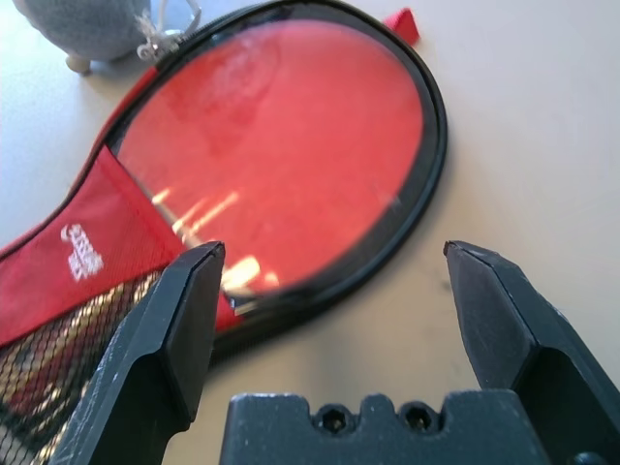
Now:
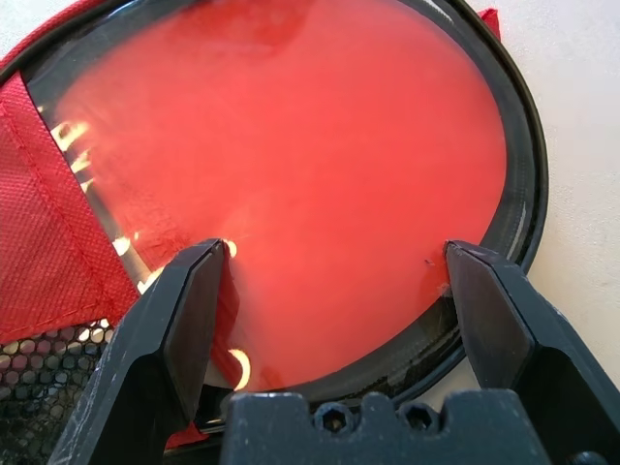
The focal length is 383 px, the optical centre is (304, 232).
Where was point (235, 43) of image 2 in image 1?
[225, 93]
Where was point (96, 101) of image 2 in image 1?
[142, 147]
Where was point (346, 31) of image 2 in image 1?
[297, 71]
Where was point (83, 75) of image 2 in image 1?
[132, 132]
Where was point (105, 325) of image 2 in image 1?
hidden
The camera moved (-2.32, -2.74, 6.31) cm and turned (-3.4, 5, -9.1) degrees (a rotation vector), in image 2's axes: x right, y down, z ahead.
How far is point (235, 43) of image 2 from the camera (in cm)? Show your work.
In image 1: (225, 93)
Lens distortion: small
Without the rotation = (225, 93) rotated by (3.4, -5, 9.1) degrees = (213, 50)
Shift in x = 213 − 235 = -22 px
Pixels from centre = 213 − 304 = -91 px
Depth = (focal length × move right − pixels from centre × move ahead) / shift = (383 × (-2.32) − (-91) × 6.31) / (-22) = (-888.56 − (-574.21)) / (-22) = -314.35 / (-22) = 14.3 cm
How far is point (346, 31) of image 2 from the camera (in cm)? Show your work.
In image 1: (297, 71)
Lens distortion: small
Without the rotation = (297, 71) rotated by (3.4, -5, 9.1) degrees = (291, 41)
Shift in x = 291 − 346 = -55 px
Pixels from centre = 291 − 304 = -13 px
Depth = (focal length × move right − pixels from centre × move ahead) / shift = (383 × (-2.32) − (-13) × 6.31) / (-55) = (-888.56 − (-82.03)) / (-55) = -806.53 / (-55) = 14.7 cm
